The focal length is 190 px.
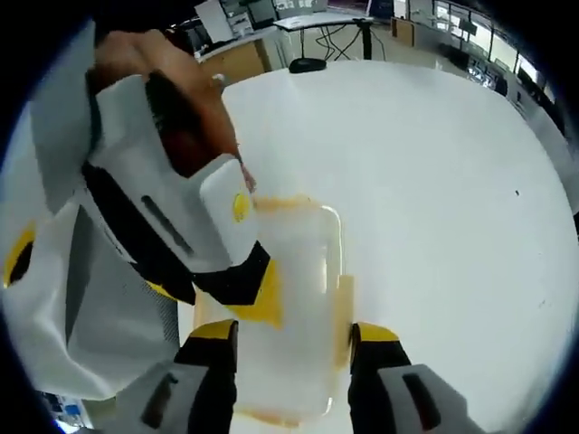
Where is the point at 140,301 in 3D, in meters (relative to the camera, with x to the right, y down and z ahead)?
(-0.218, 0.105, 0.200)

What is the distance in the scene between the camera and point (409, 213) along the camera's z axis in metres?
0.195

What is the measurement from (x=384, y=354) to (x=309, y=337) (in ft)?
0.423

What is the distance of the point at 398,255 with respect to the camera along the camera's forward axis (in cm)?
18.3

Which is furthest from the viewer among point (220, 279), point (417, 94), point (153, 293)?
point (417, 94)

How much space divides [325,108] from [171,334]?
456mm

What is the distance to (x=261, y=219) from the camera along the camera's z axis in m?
0.235

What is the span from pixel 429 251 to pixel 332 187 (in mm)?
142

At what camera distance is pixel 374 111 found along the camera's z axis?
26.8 cm

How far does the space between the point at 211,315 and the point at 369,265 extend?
19.4 centimetres

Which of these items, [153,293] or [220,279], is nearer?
[220,279]

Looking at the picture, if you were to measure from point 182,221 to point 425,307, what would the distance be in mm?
223

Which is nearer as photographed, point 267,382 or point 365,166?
point 267,382

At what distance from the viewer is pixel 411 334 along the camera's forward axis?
148mm

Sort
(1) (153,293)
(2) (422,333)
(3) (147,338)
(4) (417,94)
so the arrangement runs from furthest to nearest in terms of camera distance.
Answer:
1. (4) (417,94)
2. (1) (153,293)
3. (3) (147,338)
4. (2) (422,333)

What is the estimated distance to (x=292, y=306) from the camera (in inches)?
7.49

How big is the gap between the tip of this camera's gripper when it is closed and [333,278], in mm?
72

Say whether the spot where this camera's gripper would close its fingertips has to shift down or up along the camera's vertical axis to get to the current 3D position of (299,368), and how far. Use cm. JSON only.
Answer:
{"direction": "down", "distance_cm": 9.2}

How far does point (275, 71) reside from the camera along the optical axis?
1.344 feet

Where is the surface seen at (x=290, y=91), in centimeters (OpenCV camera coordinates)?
(0.1, -30.5, 34.0)

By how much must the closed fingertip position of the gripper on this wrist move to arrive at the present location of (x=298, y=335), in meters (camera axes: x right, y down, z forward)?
(-0.003, 0.056, 0.050)

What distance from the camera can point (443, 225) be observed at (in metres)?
0.179

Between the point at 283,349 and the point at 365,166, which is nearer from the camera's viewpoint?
the point at 283,349

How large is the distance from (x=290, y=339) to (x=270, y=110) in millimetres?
382

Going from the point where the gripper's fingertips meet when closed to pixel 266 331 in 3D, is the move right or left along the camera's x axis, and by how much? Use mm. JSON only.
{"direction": "left", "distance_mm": 37}

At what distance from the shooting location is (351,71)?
34.2 centimetres

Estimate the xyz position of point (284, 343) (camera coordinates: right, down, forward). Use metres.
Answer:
(-0.006, 0.121, 0.177)
